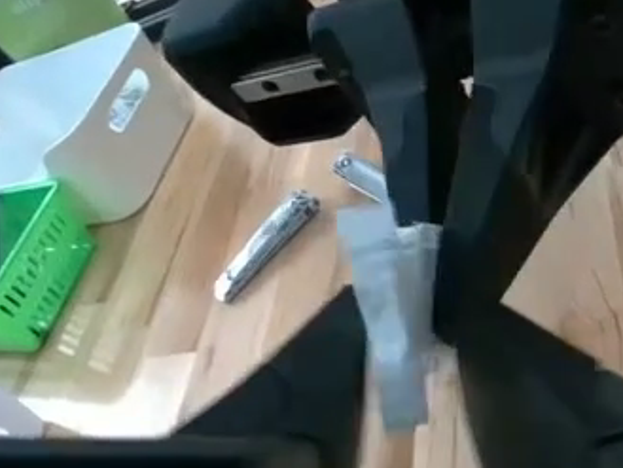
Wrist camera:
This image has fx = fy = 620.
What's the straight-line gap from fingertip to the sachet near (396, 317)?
About 11 mm.
